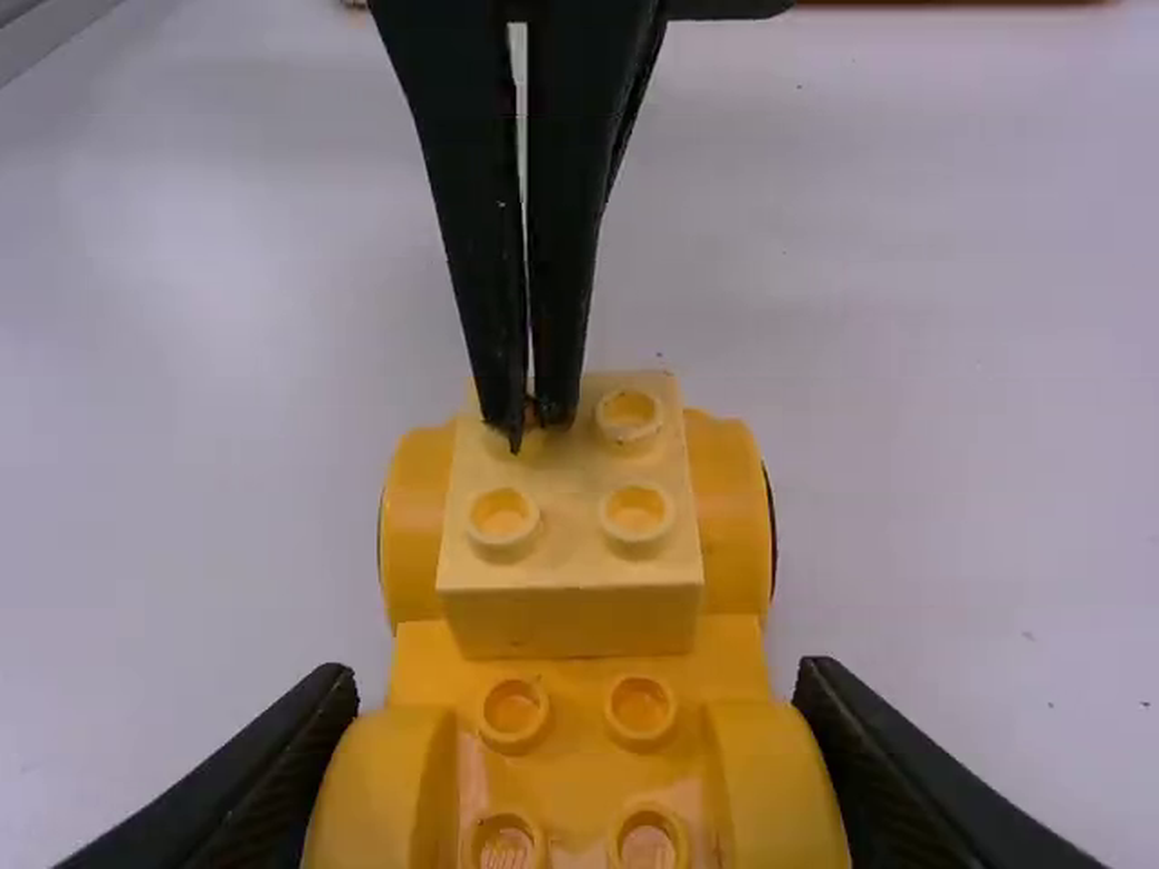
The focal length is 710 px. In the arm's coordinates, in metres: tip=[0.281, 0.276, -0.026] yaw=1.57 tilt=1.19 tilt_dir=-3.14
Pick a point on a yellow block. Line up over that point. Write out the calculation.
Yellow block: pixel (569, 556)
Spot straight below the gripper: (586, 703)
Offset right in the picture ≈ -0.001 m
Offset up in the picture ≈ 0.009 m
Picture right, in the arm's axes = (cos(yaw), sin(yaw)) = (cos(1.57), sin(1.57)) = (0.001, 1.000)
Picture up, in the arm's axes = (-sin(yaw), cos(yaw)) = (-1.000, 0.001)
Move = offset right × picture right + offset up × picture up = -0.001 × (0.001, 1.000) + 0.009 × (-1.000, 0.001) = (-0.009, -0.001) m
Goal = tip + move = (0.281, 0.276) + (-0.009, -0.001) = (0.272, 0.275) m
Length of the move = √((-0.009)² + (-0.001)²) = 0.009 m
Lined up before moving (within 0.02 m)? 0.009 < 0.02, so yes
